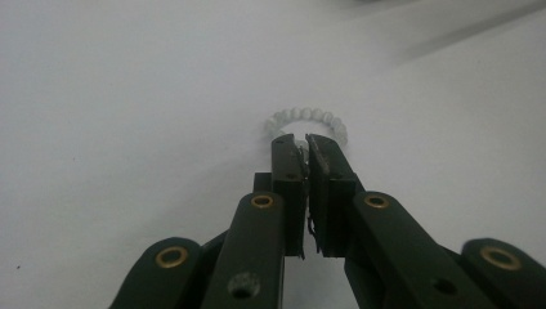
Question: Which of the point at (58, 182) or the point at (451, 34) is the shorter distance from the camera?
Answer: The point at (58, 182).

Question: which one closer to camera, the point at (161, 195) or the point at (80, 74)?
Answer: The point at (161, 195).

Question: Is the point at (407, 214) farther from the camera than the point at (502, 120), or is it the other way around?
Answer: The point at (502, 120).

